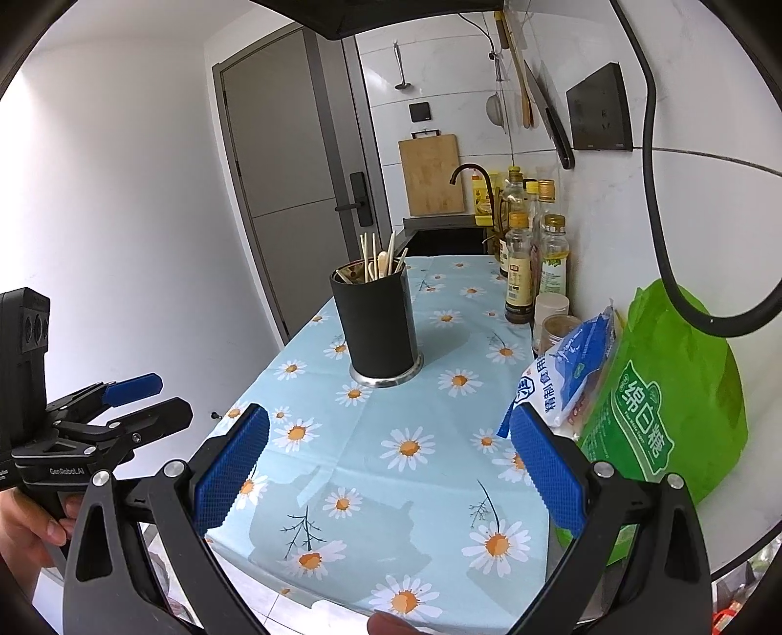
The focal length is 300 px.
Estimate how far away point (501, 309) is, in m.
0.571
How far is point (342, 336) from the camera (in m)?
0.586
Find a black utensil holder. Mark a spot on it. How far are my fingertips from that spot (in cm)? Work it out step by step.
Where the fingertips would meet: pixel (390, 406), depth ≈ 12.9 cm
Black utensil holder: pixel (376, 311), depth ≈ 38.7 cm
Ahead = object depth − fingertip depth = 38.7 − 12.9 = 25.8 cm
Right of the fingertips ≈ -1.6 cm
Down from the fingertips ≈ -5.2 cm
Straight-line distance = √(ahead² + right² + down²) = √(25.8² + (-1.6)² + (-5.2)²) = 26.4 cm
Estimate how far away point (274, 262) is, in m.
1.742
